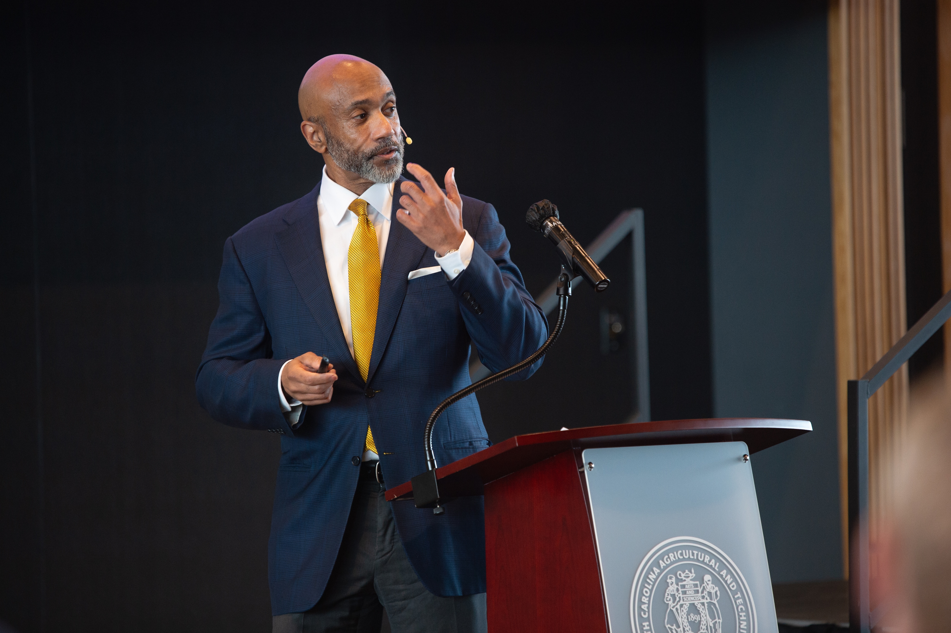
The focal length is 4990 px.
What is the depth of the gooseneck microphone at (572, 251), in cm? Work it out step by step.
Opposite edges: (532, 204), (606, 288)
True size across the view ≈ 18.6 cm
Size in pixels = sqrt((606 - 532)^2 + (288 - 204)^2) = 112 px
Depth = focal length * true size / size in pixels = 4990 * 18.6 / 112 = 828.7 cm
